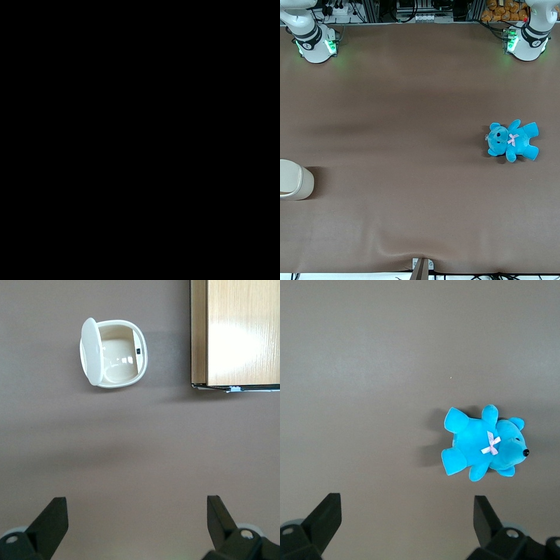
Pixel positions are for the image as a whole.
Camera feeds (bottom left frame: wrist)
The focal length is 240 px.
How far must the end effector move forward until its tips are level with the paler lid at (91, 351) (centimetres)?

About 31.5 centimetres

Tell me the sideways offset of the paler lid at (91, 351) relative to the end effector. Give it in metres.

Left by 0.113 metres

